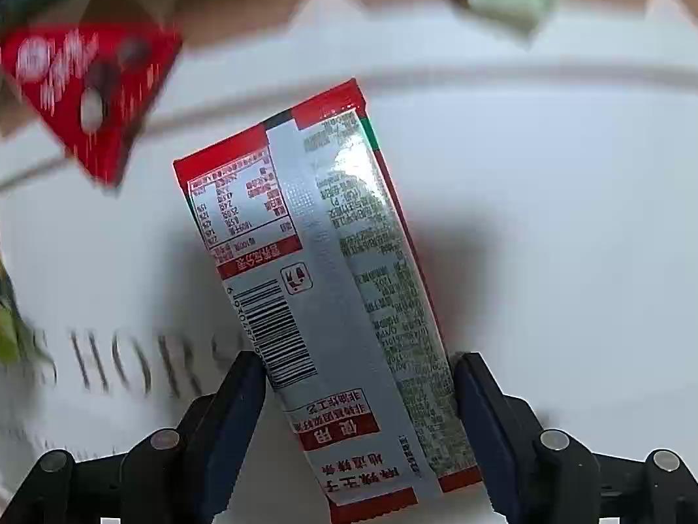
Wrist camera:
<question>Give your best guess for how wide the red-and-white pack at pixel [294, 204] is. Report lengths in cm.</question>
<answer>Approximately 4 centimetres.</answer>
